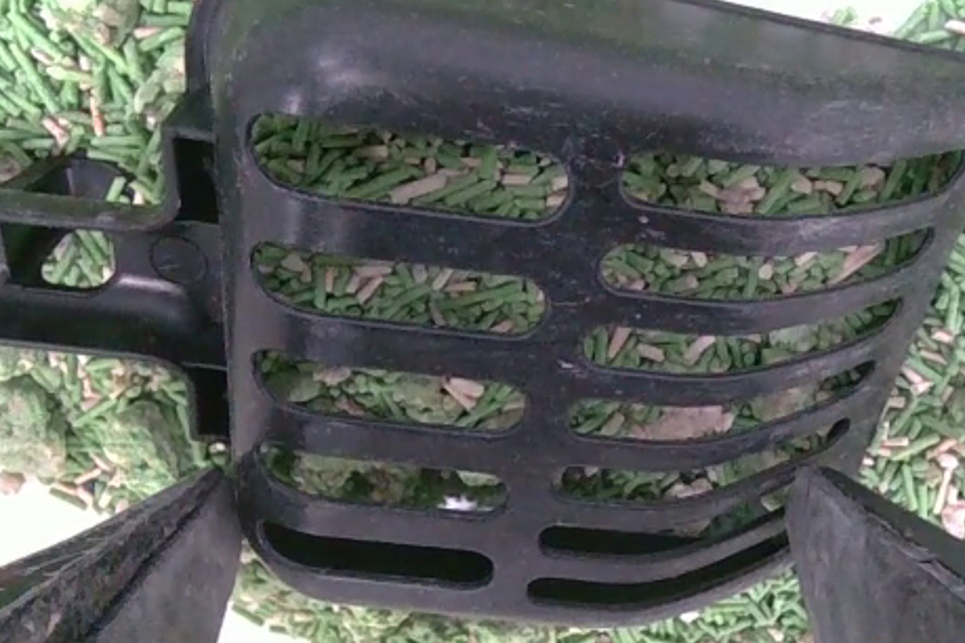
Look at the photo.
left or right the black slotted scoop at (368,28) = left
